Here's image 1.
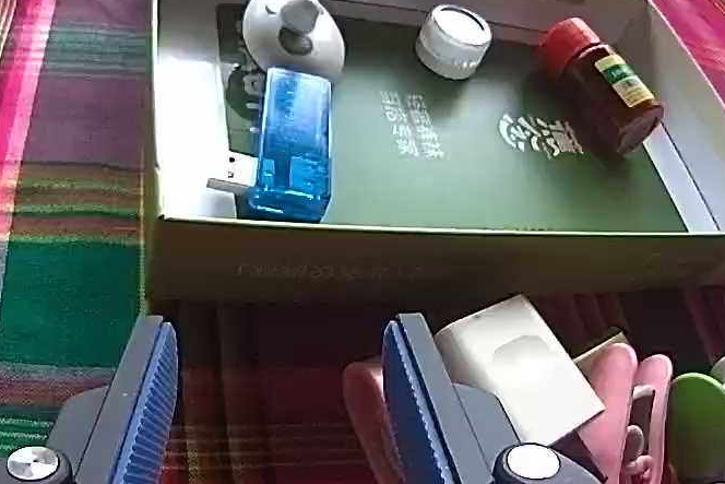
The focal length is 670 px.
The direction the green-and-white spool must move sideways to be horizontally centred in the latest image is left.
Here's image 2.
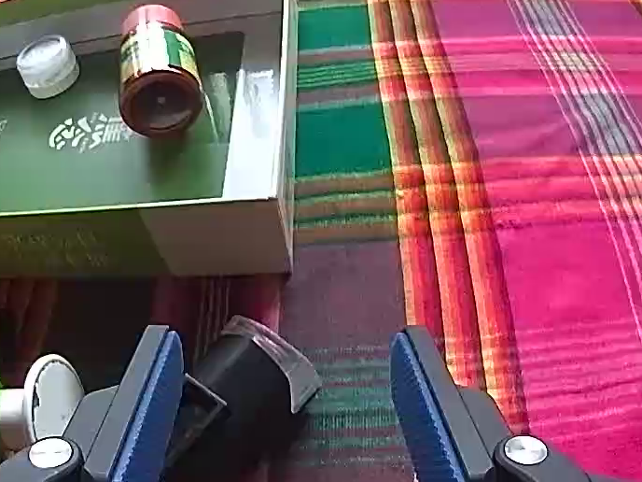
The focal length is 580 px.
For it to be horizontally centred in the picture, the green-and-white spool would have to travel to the right.
